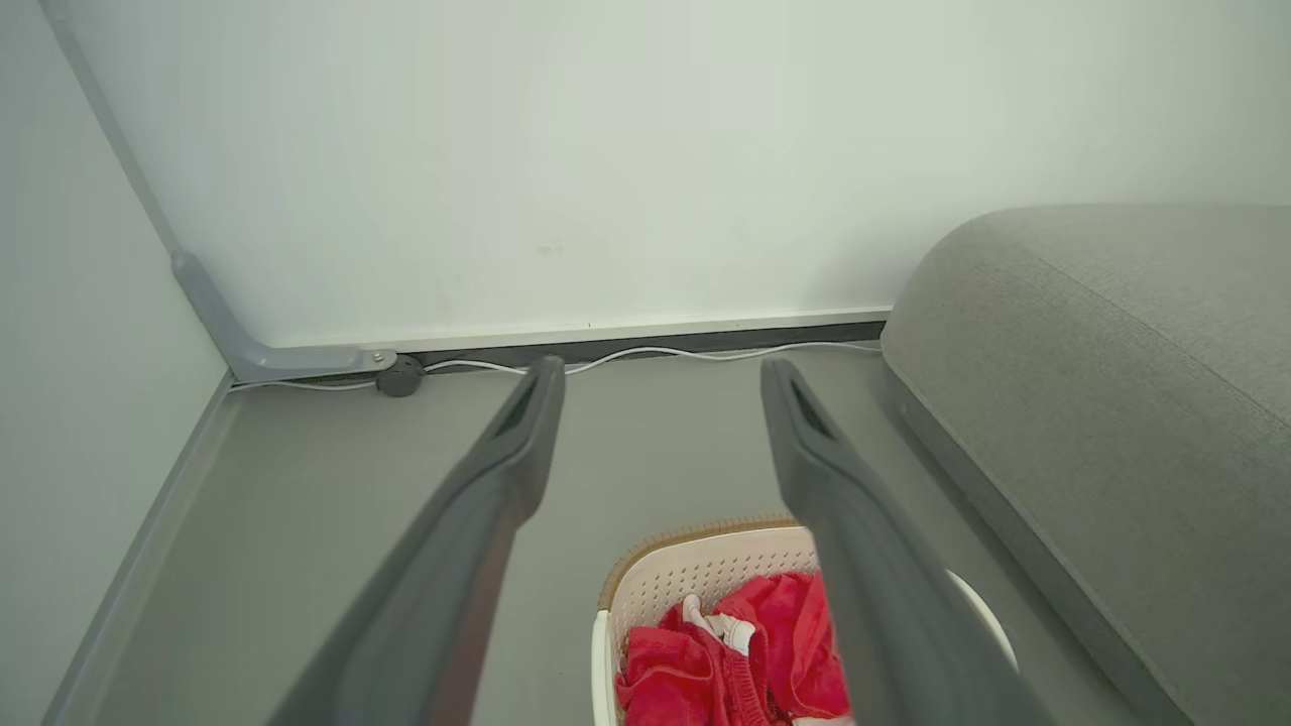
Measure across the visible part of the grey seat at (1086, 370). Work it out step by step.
Real size ≈ 45.3 cm
Edge pixels: (1086, 206), (1086, 647)
Apparent size = 647 − 206 = 441 px
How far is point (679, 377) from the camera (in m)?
0.77
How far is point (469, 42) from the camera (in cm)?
47.4
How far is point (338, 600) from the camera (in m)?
0.46
